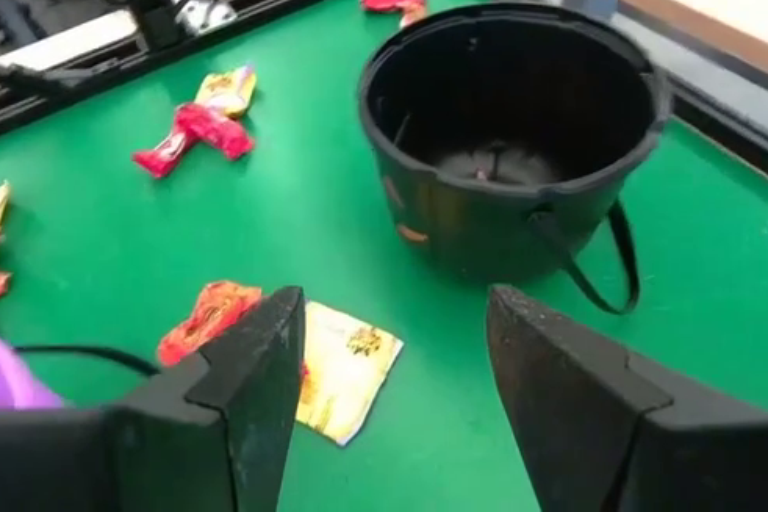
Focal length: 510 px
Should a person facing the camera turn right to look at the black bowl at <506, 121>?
No.
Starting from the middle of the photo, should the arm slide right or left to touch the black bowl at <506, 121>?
Right.
